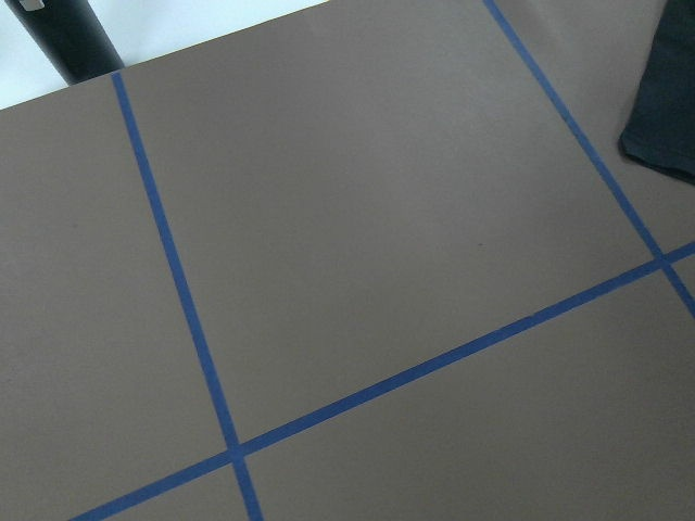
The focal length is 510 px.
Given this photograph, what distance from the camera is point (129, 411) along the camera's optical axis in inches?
16.10

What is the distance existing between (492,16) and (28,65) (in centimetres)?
52.0

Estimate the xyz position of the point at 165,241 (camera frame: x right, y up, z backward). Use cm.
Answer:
(-16.5, 2.0, -45.8)

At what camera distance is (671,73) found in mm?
522

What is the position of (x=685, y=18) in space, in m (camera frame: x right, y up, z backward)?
(0.365, 0.264, -0.541)

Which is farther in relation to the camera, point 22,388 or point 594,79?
point 594,79

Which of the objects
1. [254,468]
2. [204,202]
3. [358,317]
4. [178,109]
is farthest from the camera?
[178,109]

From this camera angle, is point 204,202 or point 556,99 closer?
point 204,202

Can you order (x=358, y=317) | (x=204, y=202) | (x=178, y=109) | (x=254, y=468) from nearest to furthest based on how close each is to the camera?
(x=254, y=468)
(x=358, y=317)
(x=204, y=202)
(x=178, y=109)

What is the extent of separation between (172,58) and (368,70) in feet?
0.67

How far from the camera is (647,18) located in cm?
54.7

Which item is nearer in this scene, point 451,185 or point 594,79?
point 451,185

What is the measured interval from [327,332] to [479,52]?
1.101 ft

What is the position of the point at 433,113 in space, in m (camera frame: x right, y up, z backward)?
(0.086, 0.150, -0.505)

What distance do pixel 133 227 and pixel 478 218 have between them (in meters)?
0.32

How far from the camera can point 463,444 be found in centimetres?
40.3

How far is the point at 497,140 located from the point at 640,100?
0.16 meters

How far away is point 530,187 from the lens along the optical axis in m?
0.48

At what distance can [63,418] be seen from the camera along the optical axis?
407mm

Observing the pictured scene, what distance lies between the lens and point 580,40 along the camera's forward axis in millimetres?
536

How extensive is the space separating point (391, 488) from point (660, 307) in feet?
0.92

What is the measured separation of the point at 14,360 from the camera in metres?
0.42

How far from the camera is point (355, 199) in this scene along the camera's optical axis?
473 millimetres
